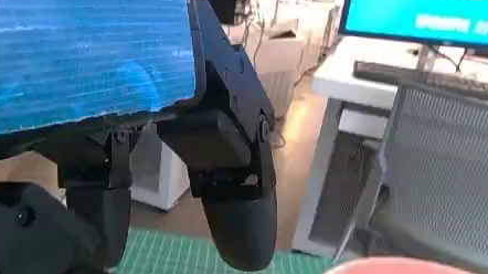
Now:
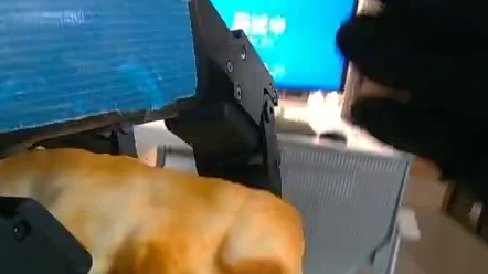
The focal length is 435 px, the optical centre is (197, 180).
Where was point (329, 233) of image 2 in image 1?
out of view
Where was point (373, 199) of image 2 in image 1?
out of view
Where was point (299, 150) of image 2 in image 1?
out of view
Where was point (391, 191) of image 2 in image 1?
out of view
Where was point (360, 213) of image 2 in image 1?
out of view
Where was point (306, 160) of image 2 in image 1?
out of view
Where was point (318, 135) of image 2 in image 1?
out of view
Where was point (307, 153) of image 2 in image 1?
out of view
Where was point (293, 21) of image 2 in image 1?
out of view
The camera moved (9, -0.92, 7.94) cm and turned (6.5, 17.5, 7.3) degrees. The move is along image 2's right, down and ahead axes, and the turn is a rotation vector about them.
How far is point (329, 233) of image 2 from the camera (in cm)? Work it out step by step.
Same point in image 1: out of view, so can't triangulate
Depth ≈ 106.3 cm
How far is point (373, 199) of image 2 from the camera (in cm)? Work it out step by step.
Same point in image 1: out of view, so can't triangulate
Depth ≈ 100.0 cm
